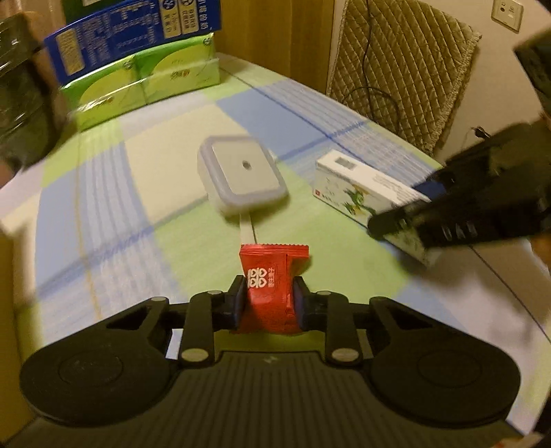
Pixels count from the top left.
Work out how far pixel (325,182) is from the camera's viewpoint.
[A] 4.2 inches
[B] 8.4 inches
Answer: B
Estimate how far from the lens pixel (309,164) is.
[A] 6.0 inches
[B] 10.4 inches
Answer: B
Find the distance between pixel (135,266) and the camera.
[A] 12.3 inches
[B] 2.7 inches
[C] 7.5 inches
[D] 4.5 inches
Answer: C
